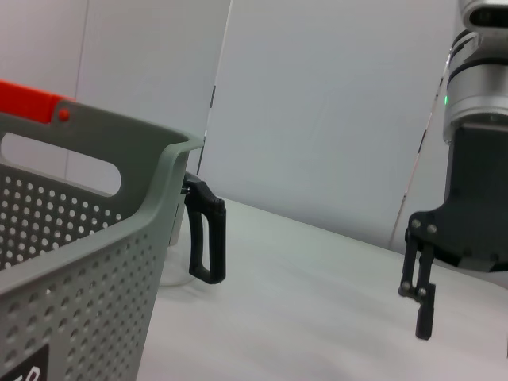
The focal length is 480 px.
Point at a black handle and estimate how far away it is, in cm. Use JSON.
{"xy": [202, 202], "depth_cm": 50.1}
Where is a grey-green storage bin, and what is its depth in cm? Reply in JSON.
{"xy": [83, 252], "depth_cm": 19.9}
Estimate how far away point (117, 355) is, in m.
0.28
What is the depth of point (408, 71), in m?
0.82
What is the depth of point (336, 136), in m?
0.88
